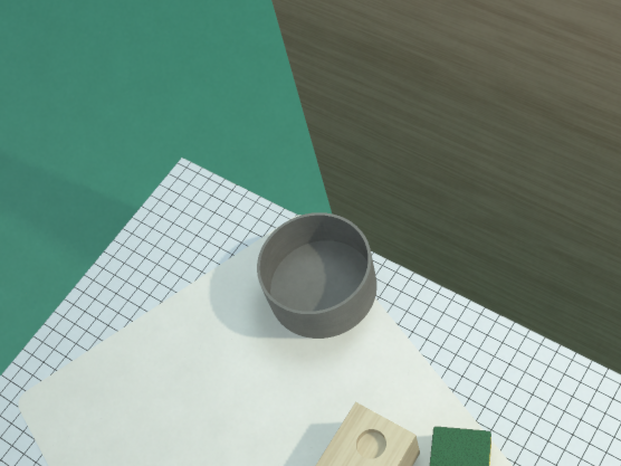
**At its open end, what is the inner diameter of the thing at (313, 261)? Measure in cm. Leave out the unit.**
13

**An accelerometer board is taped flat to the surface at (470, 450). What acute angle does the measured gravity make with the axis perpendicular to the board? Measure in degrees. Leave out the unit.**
0

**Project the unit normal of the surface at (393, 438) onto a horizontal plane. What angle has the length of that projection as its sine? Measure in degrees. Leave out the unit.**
0

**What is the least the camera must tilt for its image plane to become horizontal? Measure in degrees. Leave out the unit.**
32

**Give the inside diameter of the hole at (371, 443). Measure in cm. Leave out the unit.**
3

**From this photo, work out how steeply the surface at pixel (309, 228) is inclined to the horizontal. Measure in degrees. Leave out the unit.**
90

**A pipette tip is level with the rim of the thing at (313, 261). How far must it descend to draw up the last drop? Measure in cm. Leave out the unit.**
6

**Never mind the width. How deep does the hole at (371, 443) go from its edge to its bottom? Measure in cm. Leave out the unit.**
1

